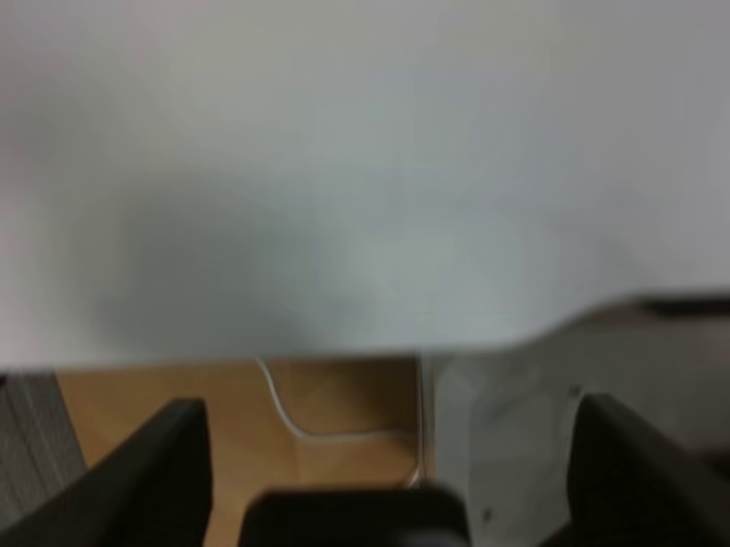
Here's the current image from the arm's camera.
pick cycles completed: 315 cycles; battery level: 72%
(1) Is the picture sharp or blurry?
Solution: It is blurry, especially the pale surface across the top.
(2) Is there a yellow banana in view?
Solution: No, there is no banana in view.
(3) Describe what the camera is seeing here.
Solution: A blurry, pale whitish surface fills the upper part of the view, with black gripper parts along the bottom edge and a brown area with a thin white cord below the surface.
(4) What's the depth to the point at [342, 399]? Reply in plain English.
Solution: The camera is 55.7cm from the point at [342, 399].
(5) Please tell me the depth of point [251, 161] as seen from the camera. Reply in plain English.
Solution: Maybe 26.2cm.
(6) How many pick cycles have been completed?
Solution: 315 cycles
